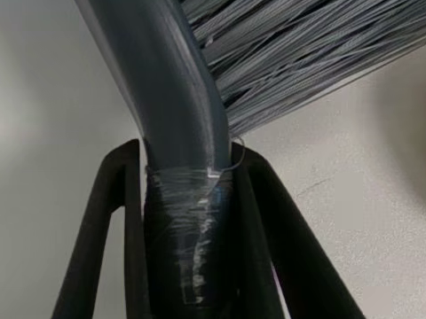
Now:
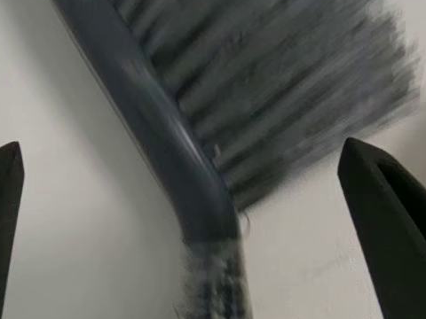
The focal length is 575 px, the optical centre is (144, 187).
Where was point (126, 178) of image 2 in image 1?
[92, 94]
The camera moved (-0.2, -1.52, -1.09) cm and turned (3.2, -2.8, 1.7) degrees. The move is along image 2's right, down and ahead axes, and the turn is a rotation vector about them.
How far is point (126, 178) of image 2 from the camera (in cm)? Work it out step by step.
Match in image 1: (92, 94)
Lens distortion: small
Without the rotation = (92, 94) rotated by (-3.2, 2.8, -1.7) degrees = (118, 128)
Disparity in y = 128 - 178 = -50 px
Pixels from centre = 128 - 187 = -59 px
Depth = (focal length * move down - pixels from centre * move ahead) / disparity = (575 * (-1.52) - (-59) * (-1.09)) / (-50) = (-874 - 64.31) / (-50) = -938.31 / (-50) = 18.8 cm
